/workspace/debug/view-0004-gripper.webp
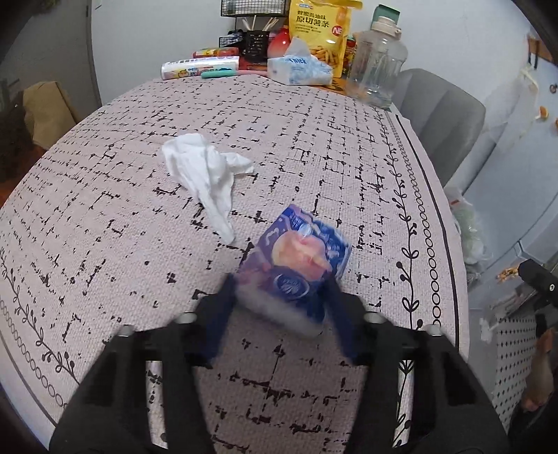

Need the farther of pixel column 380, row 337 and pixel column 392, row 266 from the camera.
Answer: pixel column 392, row 266
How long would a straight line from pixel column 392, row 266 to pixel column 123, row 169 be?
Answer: about 0.275 m
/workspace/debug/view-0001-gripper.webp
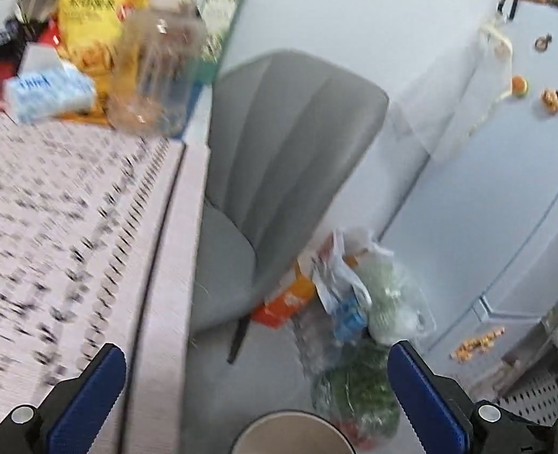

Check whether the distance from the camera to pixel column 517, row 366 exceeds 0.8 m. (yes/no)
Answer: yes
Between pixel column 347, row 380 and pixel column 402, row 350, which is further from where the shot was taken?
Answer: pixel column 347, row 380
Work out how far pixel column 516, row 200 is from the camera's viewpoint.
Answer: about 0.686 m
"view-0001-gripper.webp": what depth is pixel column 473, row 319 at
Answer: about 0.757 m
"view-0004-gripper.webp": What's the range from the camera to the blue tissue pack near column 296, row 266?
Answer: about 0.106 m
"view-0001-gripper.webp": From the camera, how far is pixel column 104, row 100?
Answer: about 0.490 m
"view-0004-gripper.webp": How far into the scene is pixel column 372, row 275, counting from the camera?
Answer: about 0.143 m
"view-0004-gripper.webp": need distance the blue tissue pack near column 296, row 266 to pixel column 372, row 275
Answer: about 0.072 m
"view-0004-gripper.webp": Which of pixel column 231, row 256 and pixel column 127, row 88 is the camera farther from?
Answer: pixel column 127, row 88
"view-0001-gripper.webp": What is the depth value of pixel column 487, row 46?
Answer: about 0.752 m
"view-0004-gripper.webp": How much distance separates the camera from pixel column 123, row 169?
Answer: about 0.182 m
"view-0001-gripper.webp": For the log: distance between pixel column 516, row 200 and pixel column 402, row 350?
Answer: about 0.821 m
